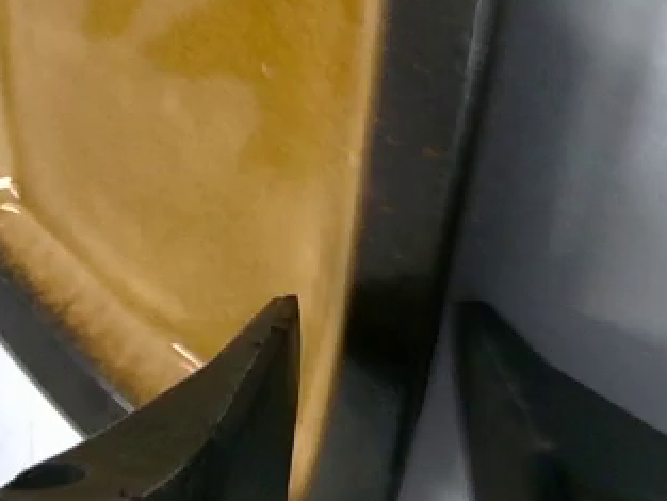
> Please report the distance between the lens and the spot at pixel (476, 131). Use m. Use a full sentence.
In this image, the depth of the spot at pixel (476, 131) is roughly 0.112 m.
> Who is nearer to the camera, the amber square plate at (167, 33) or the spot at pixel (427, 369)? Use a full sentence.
Of the amber square plate at (167, 33) and the spot at pixel (427, 369), nearest the camera position is the spot at pixel (427, 369).
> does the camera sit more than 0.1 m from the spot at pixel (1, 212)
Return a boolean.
True
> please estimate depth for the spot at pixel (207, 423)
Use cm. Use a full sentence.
From where the picture was taken, the spot at pixel (207, 423) is about 9.1 cm away.
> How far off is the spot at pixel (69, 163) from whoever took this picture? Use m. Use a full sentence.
Relative to the camera, the spot at pixel (69, 163) sits at a depth of 0.221 m.
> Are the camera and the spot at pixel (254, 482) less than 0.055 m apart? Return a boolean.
False
